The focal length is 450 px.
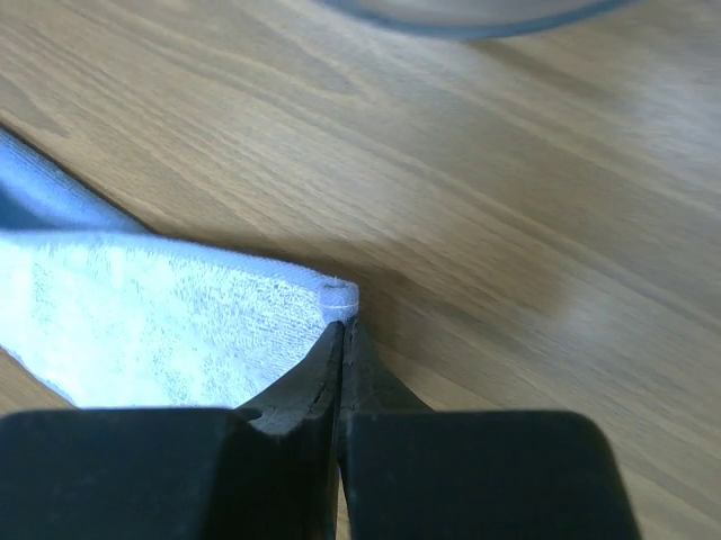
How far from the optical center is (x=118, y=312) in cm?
23.0

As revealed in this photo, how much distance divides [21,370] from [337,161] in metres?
0.317

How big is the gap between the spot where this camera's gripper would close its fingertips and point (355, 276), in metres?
0.034

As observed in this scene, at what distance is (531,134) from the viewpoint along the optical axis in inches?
5.27

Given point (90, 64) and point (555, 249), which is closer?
point (555, 249)

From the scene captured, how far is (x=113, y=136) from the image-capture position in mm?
202

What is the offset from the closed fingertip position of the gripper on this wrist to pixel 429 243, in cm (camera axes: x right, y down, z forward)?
(2.9, -3.0, 1.1)

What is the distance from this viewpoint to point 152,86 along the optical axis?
18.3 cm

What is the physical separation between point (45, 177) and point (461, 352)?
0.713ft

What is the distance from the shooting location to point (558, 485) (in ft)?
0.100

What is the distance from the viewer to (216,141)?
0.180 metres

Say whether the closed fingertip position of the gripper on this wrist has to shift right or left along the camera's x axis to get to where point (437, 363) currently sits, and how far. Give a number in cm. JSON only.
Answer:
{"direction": "right", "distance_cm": 3.5}

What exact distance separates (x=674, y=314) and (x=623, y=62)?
7.6 centimetres

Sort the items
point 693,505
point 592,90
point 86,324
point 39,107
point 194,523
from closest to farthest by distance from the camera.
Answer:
1. point 194,523
2. point 592,90
3. point 693,505
4. point 39,107
5. point 86,324

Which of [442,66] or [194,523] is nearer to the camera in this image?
[194,523]

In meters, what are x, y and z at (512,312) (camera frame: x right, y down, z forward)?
(0.053, 0.014, 0.157)

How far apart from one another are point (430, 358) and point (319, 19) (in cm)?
12.9

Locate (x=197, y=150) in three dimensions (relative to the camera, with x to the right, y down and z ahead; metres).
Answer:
(-0.069, -0.052, 0.186)

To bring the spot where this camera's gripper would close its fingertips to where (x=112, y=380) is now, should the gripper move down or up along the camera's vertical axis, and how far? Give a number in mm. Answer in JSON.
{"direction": "down", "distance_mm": 46}

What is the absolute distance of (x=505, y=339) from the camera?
0.532ft

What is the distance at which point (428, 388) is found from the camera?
0.604 feet

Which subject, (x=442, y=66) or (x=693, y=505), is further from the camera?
(x=693, y=505)

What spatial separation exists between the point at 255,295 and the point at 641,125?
14.4 centimetres

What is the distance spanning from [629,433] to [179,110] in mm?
212

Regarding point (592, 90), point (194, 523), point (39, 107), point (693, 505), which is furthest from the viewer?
point (39, 107)

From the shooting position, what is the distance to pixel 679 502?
0.521 feet

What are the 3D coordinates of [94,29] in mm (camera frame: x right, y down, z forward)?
(-112, -102, 184)
